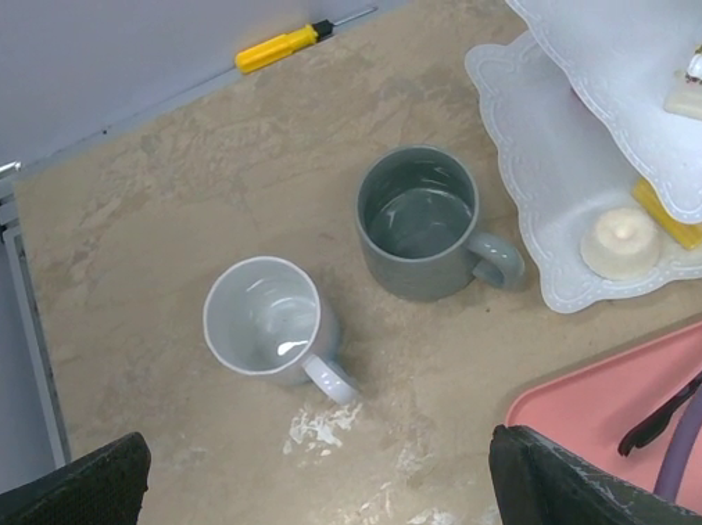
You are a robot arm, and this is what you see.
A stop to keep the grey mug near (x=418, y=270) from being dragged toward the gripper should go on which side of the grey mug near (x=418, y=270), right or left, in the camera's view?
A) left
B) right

A

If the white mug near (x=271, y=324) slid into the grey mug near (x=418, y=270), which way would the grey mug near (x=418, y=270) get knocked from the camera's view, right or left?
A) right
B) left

A

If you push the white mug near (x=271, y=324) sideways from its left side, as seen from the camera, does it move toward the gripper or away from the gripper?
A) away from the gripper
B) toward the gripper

B

